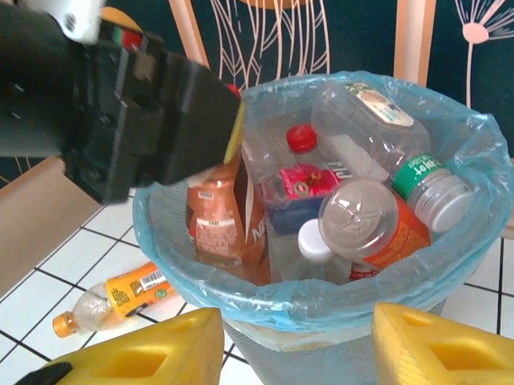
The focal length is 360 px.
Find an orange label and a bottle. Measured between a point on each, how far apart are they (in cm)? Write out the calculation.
Orange label: at (135, 290), depth ≈ 48.2 cm
Bottle: at (116, 299), depth ≈ 47.3 cm
Gap in the image plane ≈ 2.3 cm
Depth gap = 48.2 − 47.3 = 0.9 cm
Total distance = √(gap in the image plane² + depth gap²) = √(2.3² + 0.9²) = 2.5 cm
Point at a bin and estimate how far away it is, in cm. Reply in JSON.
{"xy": [301, 333], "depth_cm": 18.4}
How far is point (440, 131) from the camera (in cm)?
27.6
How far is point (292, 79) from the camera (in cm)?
36.5
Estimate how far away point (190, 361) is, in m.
0.067
